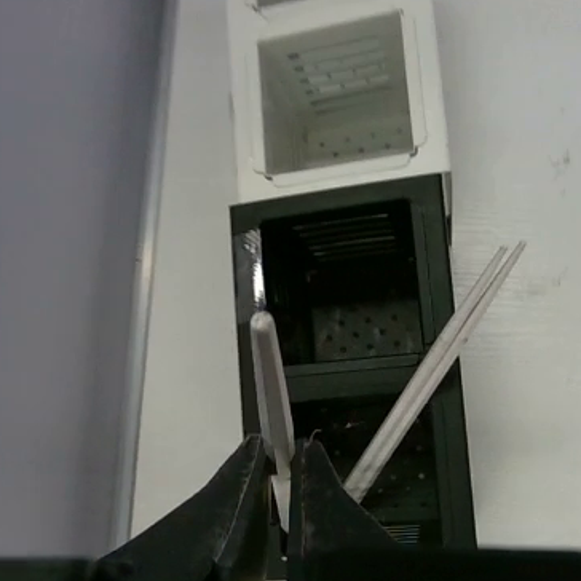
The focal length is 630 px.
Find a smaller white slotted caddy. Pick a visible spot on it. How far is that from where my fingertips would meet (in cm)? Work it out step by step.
Where the fingertips would meet: at (278, 452), depth: about 14.9 cm
Smaller white slotted caddy: at (334, 69), depth: about 35.1 cm
Forward = object depth - fingertip depth = 35.1 - 14.9 = 20.2 cm
Right of the fingertips: about 2.4 cm
Down from the fingertips: about -19.3 cm
Total distance = sqrt(forward^2 + right^2 + down^2) = sqrt(20.2^2 + 2.4^2 + (-19.3)^2) = 28.0 cm
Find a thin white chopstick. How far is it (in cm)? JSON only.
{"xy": [444, 351], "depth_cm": 25.6}
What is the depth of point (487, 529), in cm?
39.9
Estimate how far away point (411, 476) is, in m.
0.390
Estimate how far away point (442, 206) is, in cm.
29.3
